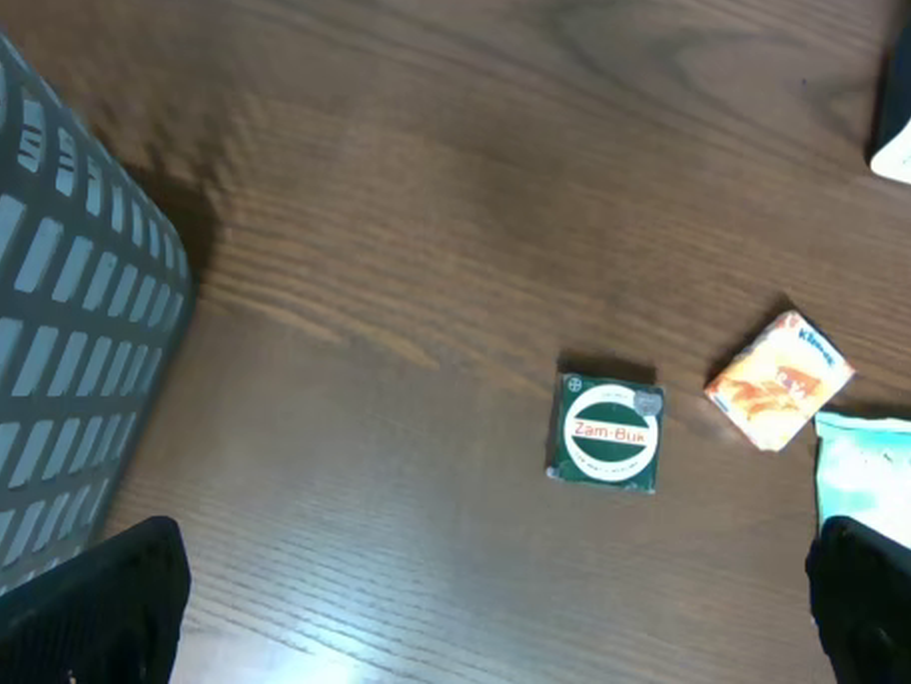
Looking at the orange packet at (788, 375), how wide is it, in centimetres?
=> I'd estimate 7.5 centimetres.
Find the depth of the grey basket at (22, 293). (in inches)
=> That's 8.5 inches.
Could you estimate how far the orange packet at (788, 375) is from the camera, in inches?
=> Depth: 15.3 inches.
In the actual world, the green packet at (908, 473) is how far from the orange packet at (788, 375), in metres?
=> roughly 0.092 metres
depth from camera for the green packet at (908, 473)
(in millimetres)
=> It's roughly 385 millimetres from the lens.
